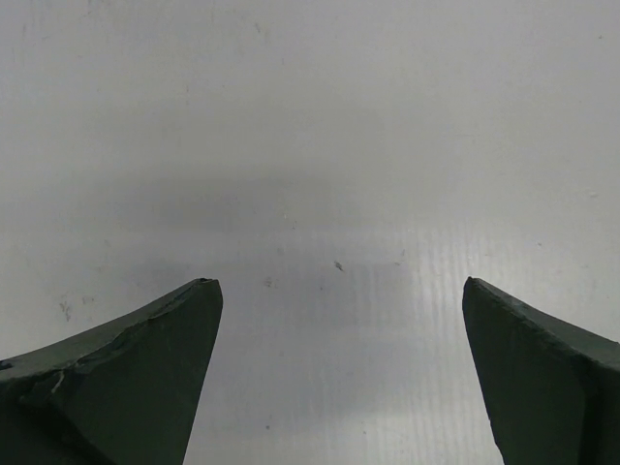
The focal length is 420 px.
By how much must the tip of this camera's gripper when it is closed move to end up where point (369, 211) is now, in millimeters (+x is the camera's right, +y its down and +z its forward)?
(21, -30, 70)

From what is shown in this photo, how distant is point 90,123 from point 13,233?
73 mm

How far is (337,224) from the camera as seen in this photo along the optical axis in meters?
0.22

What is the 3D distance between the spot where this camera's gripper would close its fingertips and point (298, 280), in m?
0.07

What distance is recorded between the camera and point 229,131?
9.08 inches

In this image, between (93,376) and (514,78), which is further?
(514,78)

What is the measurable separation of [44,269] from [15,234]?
2.5cm

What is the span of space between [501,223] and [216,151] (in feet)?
0.51

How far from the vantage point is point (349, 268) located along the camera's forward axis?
0.712 ft

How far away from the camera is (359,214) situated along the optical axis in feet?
0.72

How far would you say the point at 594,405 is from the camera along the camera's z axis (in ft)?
0.22

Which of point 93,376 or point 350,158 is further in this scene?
point 350,158

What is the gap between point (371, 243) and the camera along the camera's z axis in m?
0.22

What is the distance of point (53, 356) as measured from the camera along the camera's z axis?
0.272 feet

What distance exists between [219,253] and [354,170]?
0.272 feet

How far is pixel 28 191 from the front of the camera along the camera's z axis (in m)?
0.24

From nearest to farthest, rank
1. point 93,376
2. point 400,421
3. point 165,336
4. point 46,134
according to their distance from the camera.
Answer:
point 93,376 → point 165,336 → point 400,421 → point 46,134

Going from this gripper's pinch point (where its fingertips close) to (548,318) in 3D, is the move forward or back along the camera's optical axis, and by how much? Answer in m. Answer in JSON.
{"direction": "back", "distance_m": 0.047}

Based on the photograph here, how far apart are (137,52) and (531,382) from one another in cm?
24.7

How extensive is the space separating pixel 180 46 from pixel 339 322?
0.567ft

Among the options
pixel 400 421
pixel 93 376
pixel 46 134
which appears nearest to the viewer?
pixel 93 376

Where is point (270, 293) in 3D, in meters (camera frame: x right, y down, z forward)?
(-0.020, 0.031, 0.220)

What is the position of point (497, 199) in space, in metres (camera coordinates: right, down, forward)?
(0.098, -0.017, 0.212)

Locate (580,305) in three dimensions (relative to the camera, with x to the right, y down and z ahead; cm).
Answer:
(13.8, 3.7, 20.3)

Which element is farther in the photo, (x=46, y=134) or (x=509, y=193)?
(x=46, y=134)

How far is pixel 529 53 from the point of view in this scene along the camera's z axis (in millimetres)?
216

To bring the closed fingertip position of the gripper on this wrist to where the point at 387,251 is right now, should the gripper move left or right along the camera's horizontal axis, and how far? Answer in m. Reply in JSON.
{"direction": "right", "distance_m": 0.030}
